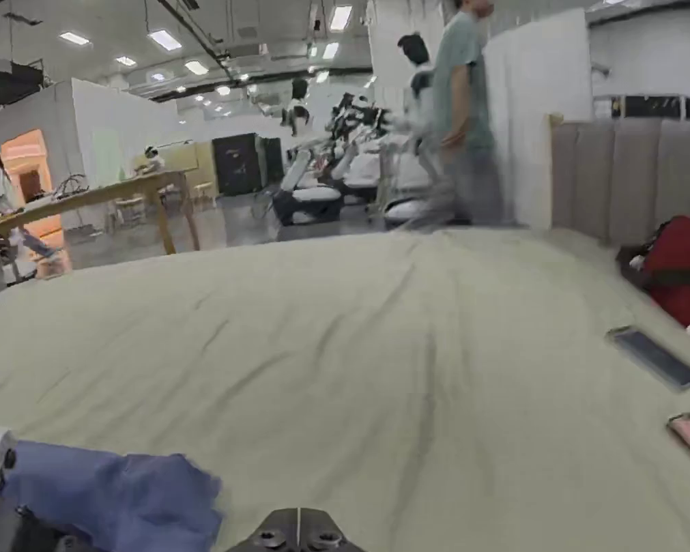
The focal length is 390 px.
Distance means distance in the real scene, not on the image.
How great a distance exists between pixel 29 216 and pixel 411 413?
2.342m

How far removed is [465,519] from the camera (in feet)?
0.726

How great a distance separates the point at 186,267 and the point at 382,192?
4.100 metres

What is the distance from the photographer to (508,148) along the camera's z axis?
320.6 centimetres

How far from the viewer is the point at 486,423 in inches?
12.52

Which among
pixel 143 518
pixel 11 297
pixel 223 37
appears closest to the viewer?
pixel 143 518

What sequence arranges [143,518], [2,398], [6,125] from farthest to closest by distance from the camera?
[6,125] > [2,398] > [143,518]

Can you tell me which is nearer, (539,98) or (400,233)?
(400,233)

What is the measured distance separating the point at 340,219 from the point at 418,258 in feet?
10.964

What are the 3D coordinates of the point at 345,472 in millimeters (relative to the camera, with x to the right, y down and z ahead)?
(2, 150, 272)

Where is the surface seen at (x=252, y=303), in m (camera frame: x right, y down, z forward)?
(-0.157, 0.046, 0.646)

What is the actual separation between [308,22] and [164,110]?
3.642 meters

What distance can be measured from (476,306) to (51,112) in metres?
7.826

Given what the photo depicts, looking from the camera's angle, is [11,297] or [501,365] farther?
[11,297]

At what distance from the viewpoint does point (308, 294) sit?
0.671 metres

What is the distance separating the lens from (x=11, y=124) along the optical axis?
5228mm

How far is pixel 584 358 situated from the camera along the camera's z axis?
1.343 feet

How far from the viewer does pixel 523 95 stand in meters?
2.823

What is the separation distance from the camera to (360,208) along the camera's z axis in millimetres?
4659

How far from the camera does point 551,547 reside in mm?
189

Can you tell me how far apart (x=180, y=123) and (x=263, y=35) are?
267.4 centimetres

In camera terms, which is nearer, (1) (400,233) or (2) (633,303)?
(2) (633,303)

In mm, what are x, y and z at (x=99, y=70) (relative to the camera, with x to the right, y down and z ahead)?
(-5193, -4896, 6828)
